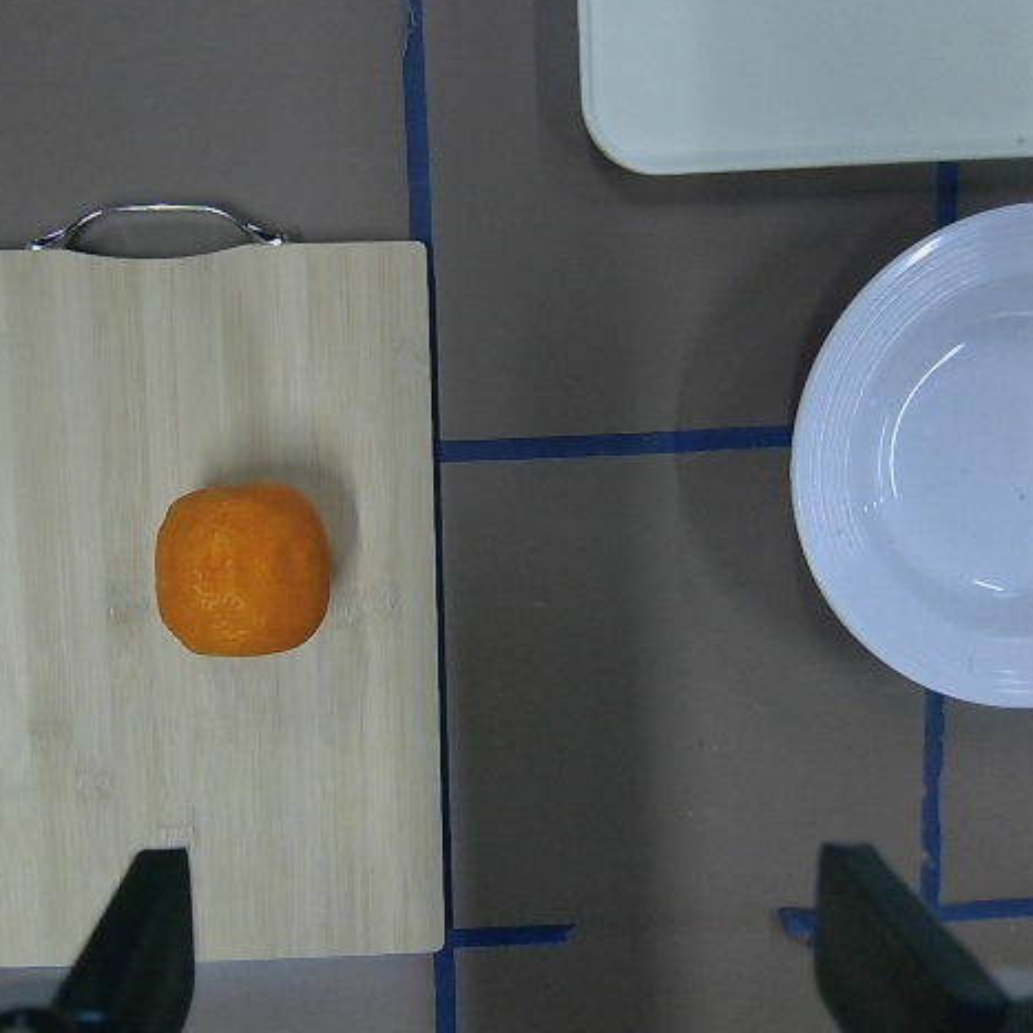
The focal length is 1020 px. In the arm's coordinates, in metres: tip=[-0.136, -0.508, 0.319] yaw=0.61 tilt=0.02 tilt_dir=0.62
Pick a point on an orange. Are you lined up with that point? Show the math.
Orange: pixel (244, 551)
Going straight down, the gripper lands at: (432, 560)
Offset right in the image ≈ -0.078 m
Offset up in the image ≈ 0.013 m
Image right, in the arm's axes = (cos(yaw), sin(yaw)) = (cos(0.61), sin(0.61)) = (0.820, 0.573)
Image up, in the arm's axes = (-sin(yaw), cos(yaw)) = (-0.573, 0.820)
Move = offset right * image right + offset up * image up = -0.078 * (0.820, 0.573) + 0.013 * (-0.573, 0.820) = (-0.071, -0.034) m
Target = tip + move = (-0.136, -0.508) + (-0.071, -0.034) = (-0.207, -0.542) m
Length of the move = sqrt((-0.071)^2 + (-0.034)^2) = 0.079 m
Lined up (within 0.02 m)? 0.079 >= 0.02, so no
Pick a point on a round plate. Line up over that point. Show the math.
Round plate: pixel (956, 414)
Going straight down, the gripper lands at: (432, 560)
Offset right in the image ≈ 0.244 m
Offset up in the image ≈ 0.063 m
Image right, in the arm's axes = (cos(yaw), sin(yaw)) = (cos(0.61), sin(0.61)) = (0.820, 0.573)
Image up, in the arm's axes = (-sin(yaw), cos(yaw)) = (-0.573, 0.820)
Move = offset right * image right + offset up * image up = 0.244 * (0.820, 0.573) + 0.063 * (-0.573, 0.820) = (0.164, 0.191) m
Target = tip + move = (-0.136, -0.508) + (0.164, 0.191) = (0.028, -0.317) m
Length of the move = sqrt(0.164^2 + 0.191^2) = 0.252 m
Lined up to begin with (within 0.02 m)? 0.252 >= 0.02, so no
